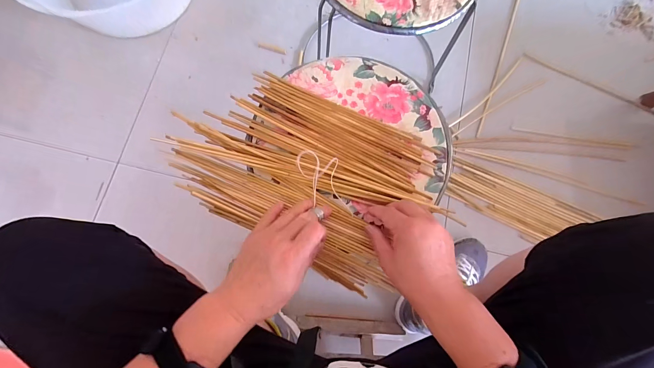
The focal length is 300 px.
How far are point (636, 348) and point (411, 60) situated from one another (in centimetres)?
72.5

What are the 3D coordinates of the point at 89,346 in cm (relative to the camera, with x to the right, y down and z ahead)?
(-24.7, 16.9, 30.9)

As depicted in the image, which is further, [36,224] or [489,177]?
[489,177]

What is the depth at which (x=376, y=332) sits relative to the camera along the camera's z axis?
62.6 centimetres

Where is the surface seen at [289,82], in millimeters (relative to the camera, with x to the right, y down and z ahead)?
(-55, -149, 438)

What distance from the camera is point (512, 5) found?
845mm

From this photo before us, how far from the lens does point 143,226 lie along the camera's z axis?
0.739 meters

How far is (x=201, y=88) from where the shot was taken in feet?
2.628

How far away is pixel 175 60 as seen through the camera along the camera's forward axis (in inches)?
31.02

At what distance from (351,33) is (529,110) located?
517 mm

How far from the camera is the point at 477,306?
11.15 inches

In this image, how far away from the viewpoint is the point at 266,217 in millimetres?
359

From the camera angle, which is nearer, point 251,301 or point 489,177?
point 251,301

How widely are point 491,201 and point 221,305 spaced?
2.192 feet

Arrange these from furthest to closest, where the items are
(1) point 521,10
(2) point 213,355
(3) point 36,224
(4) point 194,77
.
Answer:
(1) point 521,10, (4) point 194,77, (3) point 36,224, (2) point 213,355

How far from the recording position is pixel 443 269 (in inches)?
11.68

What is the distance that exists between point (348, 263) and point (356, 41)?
66.6cm

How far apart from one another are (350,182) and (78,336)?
343 millimetres

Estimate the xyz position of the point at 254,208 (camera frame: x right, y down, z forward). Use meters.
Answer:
(-0.095, 0.032, 0.390)

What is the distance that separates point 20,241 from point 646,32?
1.396 m

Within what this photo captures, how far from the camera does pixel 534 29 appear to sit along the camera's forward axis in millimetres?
921

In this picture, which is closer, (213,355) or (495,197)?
(213,355)

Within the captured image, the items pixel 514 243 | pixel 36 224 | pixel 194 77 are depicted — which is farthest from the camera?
pixel 194 77
